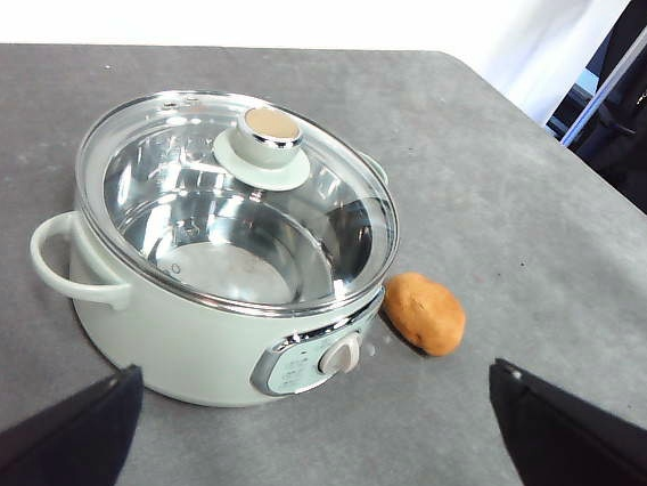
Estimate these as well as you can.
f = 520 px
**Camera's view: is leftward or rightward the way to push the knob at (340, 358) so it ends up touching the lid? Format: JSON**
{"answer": "leftward"}

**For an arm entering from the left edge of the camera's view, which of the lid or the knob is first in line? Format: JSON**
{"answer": "the lid"}

